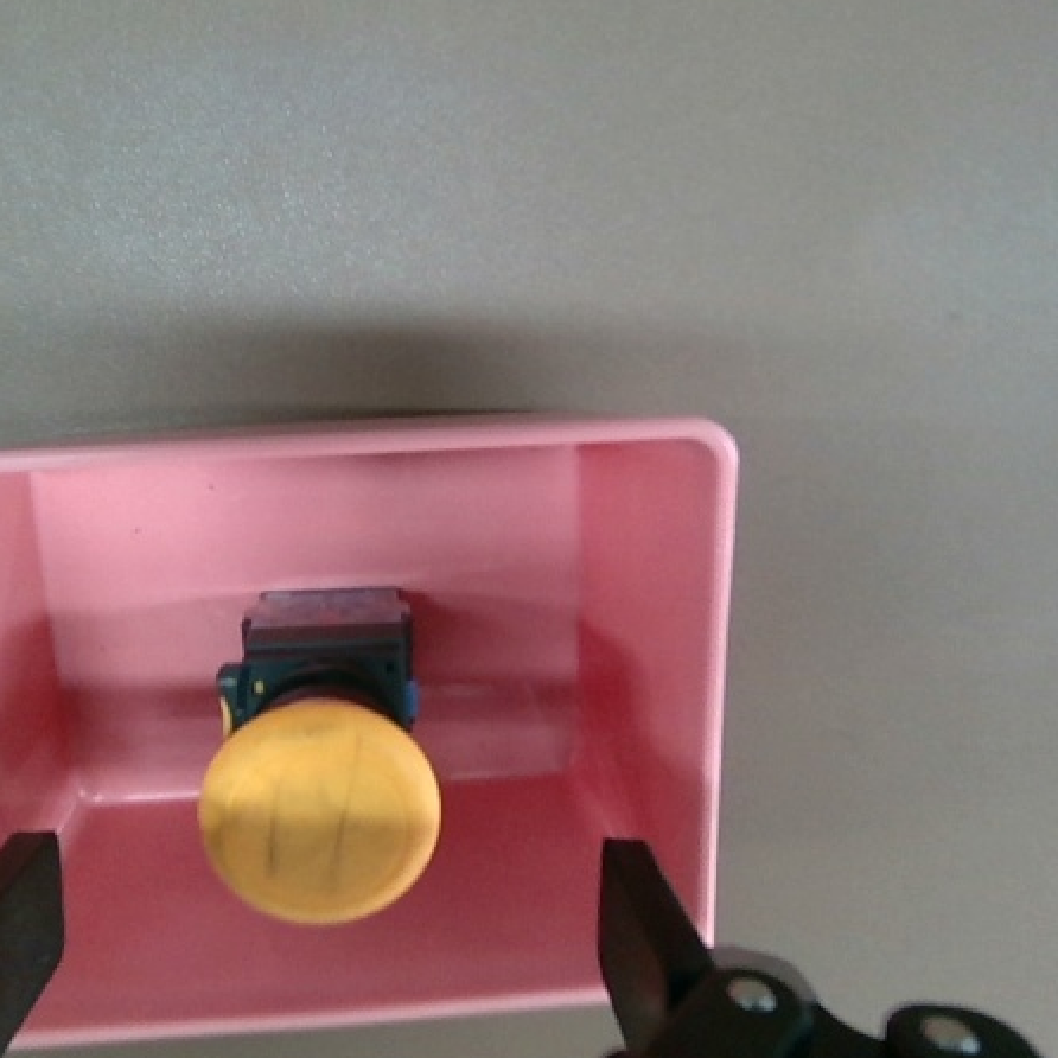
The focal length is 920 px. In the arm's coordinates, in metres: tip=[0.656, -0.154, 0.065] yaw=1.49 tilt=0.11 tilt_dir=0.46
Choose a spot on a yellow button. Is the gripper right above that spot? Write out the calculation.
Yellow button: pixel (316, 798)
Where the gripper would land: (339, 862)
Offset right in the image ≈ -0.003 m
Offset up in the image ≈ 0.022 m
Image right, in the arm's axes = (cos(yaw), sin(yaw)) = (cos(1.49), sin(1.49)) = (0.081, 0.997)
Image up, in the arm's axes = (-sin(yaw), cos(yaw)) = (-0.997, 0.081)
Move = offset right × image right + offset up × image up = -0.003 × (0.081, 0.997) + 0.022 × (-0.997, 0.081) = (-0.022, -0.001) m
Target = tip + move = (0.656, -0.154) + (-0.022, -0.001) = (0.634, -0.155) m
Distance to move = √((-0.022)² + (-0.001)²) = 0.022 m
Lined up (within 0.02 m)? 0.022 ≥ 0.02, so no
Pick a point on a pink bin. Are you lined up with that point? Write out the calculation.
Pink bin: pixel (43, 601)
Where the gripper would land: (339, 862)
Offset right in the image ≈ -0.067 m
Offset up in the image ≈ 0.033 m
Image right, in the arm's axes = (cos(yaw), sin(yaw)) = (cos(1.49), sin(1.49)) = (0.081, 0.997)
Image up, in the arm's axes = (-sin(yaw), cos(yaw)) = (-0.997, 0.081)
Move = offset right × image right + offset up × image up = -0.067 × (0.081, 0.997) + 0.033 × (-0.997, 0.081) = (-0.038, -0.064) m
Target = tip + move = (0.656, -0.154) + (-0.038, -0.064) = (0.618, -0.218) m
Distance to move = √((-0.038)² + (-0.064)²) = 0.074 m
Lined up (within 0.02 m)? 0.074 ≥ 0.02, so no
